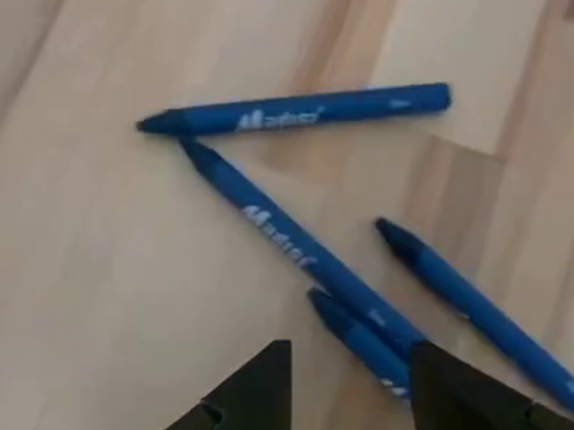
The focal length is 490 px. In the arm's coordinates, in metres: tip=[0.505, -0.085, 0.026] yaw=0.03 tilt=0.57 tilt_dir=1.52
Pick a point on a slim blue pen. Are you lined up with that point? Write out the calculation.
Slim blue pen: at (382, 362)
Where the gripper would land: (345, 361)
Error right in the image ≈ 0.009 m
Error up in the image ≈ 0.000 m
Image right, in the arm's axes = (cos(yaw), sin(yaw)) = (cos(0.03), sin(0.03)) = (1.000, 0.030)
Image up, in the arm's axes = (-sin(yaw), cos(yaw)) = (-0.030, 1.000)
Move = error right × image right + error up × image up = 0.009 × (1.000, 0.030) + 0.000 × (-0.030, 1.000) = (0.009, 0.000) m
Target = tip + move = (0.505, -0.085) + (0.009, 0.000) = (0.514, -0.085) m
Distance to move = √(0.009² + 0.000²) = 0.009 m
Lined up (within 0.02 m)? 0.009 < 0.02, so yes
